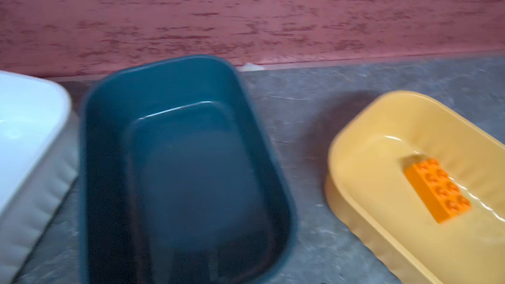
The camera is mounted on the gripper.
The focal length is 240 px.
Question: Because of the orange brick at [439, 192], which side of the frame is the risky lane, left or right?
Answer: right

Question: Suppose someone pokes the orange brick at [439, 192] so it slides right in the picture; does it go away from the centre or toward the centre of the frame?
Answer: away from the centre

